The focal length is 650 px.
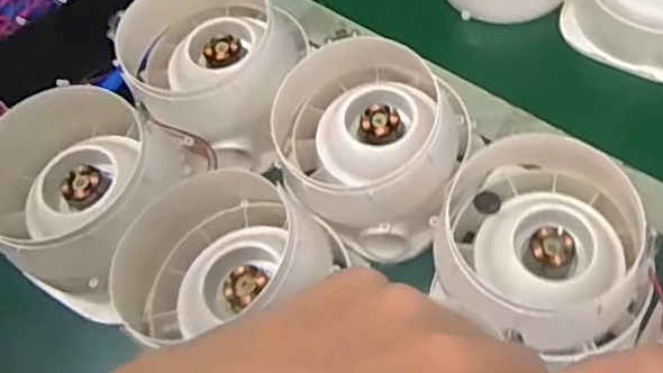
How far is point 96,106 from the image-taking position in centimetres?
48.8

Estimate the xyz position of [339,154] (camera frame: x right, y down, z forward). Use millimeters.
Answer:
(7, -23, 456)

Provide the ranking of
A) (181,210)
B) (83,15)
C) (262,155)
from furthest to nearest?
(83,15) > (262,155) > (181,210)

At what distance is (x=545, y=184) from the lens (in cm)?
43.3

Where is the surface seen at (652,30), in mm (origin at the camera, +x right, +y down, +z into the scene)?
(263, -127, 499)

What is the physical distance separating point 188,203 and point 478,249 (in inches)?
7.59

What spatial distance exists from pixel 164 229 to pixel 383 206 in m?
0.146

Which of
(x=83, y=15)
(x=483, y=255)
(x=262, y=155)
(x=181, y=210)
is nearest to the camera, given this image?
(x=483, y=255)

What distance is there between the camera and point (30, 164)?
0.482 meters

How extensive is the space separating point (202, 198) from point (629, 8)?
1.216 ft

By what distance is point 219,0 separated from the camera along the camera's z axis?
0.537 meters

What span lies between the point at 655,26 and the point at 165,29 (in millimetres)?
396

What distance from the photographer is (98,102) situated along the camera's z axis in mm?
487

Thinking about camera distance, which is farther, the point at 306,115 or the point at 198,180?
the point at 306,115

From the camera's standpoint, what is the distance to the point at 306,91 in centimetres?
47.6

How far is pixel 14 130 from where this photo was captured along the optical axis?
18.08 inches

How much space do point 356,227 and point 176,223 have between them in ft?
0.391

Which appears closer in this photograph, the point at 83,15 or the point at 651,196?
the point at 651,196

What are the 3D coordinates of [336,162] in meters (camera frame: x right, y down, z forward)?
(0.005, -0.017, 0.454)

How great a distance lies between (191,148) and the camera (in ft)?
1.637

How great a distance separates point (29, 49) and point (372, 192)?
14.10 inches

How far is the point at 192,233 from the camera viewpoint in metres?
0.450

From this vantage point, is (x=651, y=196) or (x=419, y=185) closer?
(x=419, y=185)
